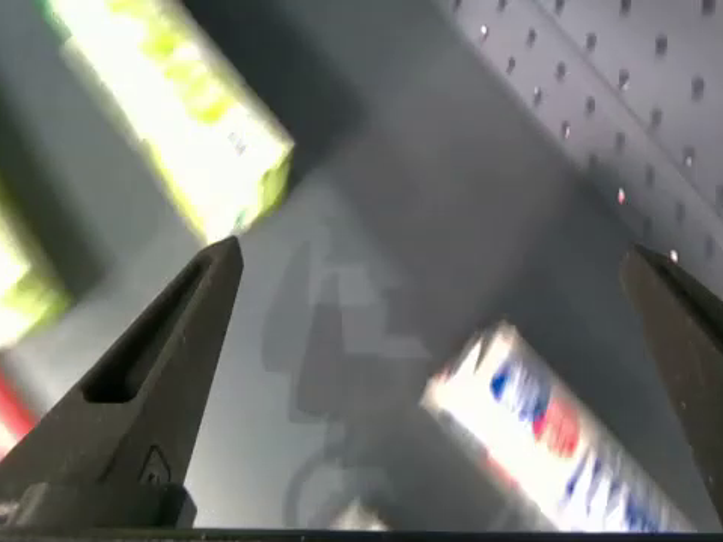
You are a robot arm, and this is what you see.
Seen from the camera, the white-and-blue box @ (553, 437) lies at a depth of 0.19 m.
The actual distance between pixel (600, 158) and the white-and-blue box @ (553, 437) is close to 0.17 m.
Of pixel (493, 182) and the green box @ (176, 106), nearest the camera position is the green box @ (176, 106).
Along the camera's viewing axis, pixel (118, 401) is 0.08 m out.
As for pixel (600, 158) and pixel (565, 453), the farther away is pixel (600, 158).
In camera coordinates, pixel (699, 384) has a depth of 0.09 m.
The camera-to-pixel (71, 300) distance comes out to 0.22 m.
